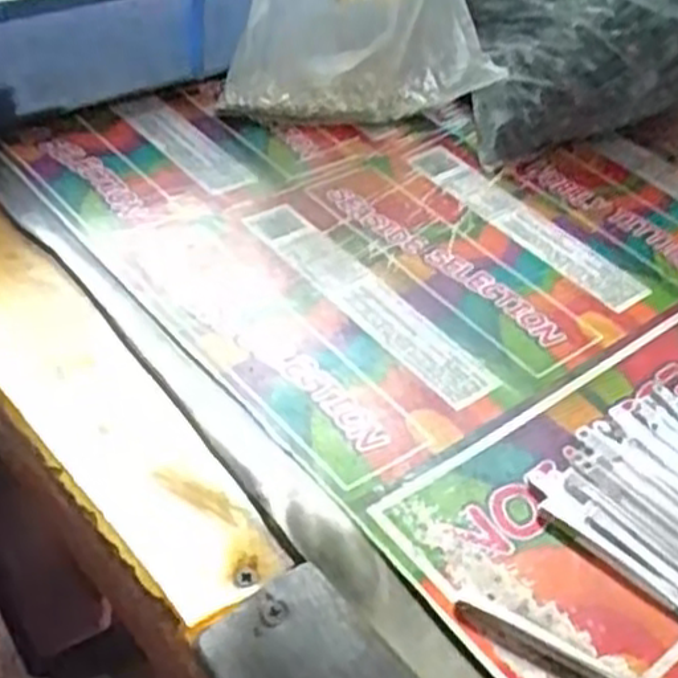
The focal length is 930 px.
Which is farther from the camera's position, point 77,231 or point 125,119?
point 125,119

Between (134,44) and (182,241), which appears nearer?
(182,241)

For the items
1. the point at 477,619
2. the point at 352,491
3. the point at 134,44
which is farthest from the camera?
the point at 134,44

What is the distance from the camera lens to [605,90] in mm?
529

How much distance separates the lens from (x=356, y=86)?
0.546 meters

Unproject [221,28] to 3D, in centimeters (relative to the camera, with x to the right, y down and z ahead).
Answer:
(-6.5, -17.4, 52.3)

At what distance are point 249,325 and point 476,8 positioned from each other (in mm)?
267

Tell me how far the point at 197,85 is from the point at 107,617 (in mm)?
562

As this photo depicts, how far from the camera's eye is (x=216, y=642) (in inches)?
11.61

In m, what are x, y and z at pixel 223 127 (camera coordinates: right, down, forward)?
(-0.066, -0.120, 0.533)

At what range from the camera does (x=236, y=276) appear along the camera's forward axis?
434 mm

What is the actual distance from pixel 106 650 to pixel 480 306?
2.126 ft

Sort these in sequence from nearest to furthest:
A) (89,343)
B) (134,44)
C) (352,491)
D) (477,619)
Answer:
1. (477,619)
2. (352,491)
3. (89,343)
4. (134,44)

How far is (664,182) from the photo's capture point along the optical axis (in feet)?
1.767

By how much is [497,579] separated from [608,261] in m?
0.211

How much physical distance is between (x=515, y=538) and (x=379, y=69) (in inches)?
12.02

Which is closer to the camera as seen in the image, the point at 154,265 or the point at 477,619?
the point at 477,619

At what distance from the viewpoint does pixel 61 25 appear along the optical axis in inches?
18.27

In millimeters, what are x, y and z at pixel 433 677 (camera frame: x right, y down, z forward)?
(31, 109, 300)

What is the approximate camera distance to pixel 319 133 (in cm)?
53.7

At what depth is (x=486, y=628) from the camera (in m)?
0.314

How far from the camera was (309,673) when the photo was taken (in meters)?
0.293

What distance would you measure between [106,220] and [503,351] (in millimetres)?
201
